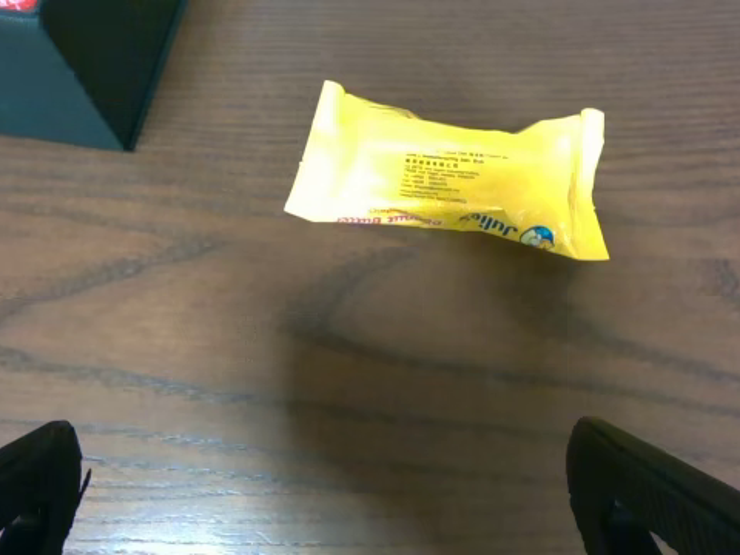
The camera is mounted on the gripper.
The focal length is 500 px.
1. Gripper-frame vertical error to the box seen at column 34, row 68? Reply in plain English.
Go 6.4 cm up.
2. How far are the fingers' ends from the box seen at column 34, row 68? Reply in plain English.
I'd put it at 18.0 cm.
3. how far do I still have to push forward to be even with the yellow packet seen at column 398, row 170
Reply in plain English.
About 13.1 cm, forward only.
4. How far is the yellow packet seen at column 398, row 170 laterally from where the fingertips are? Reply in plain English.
Probably 3.3 cm right.
